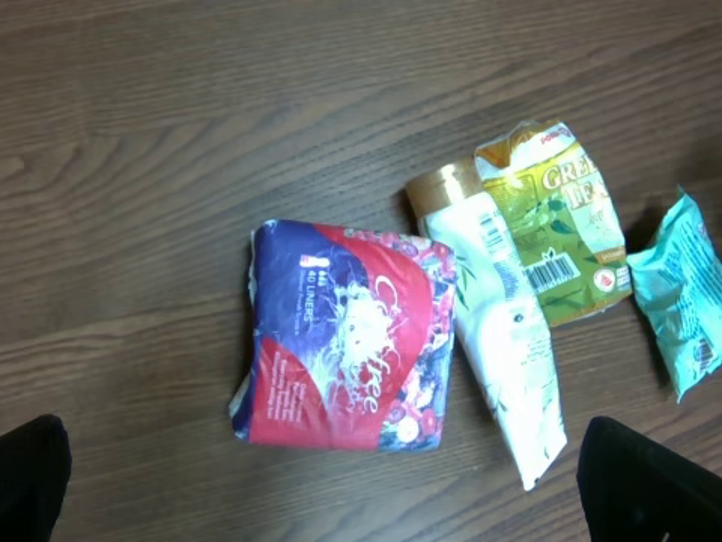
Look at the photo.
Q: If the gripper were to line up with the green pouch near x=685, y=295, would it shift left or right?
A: Right, I think.
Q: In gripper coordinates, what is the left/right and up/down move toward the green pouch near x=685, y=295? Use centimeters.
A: Move the gripper 25.0 centimeters right and 8.5 centimeters down.
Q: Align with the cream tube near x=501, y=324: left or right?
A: From what I can see, right.
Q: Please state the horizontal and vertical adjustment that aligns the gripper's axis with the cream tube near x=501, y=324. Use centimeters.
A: To center the cream tube near x=501, y=324 on the tool axis, the gripper moves 11.9 centimeters right and 9.4 centimeters down.
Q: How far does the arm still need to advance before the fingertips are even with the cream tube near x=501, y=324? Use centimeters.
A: About 19.4 centimeters along the axis.
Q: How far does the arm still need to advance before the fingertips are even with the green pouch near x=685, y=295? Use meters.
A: About 0.216 meters, forward only.
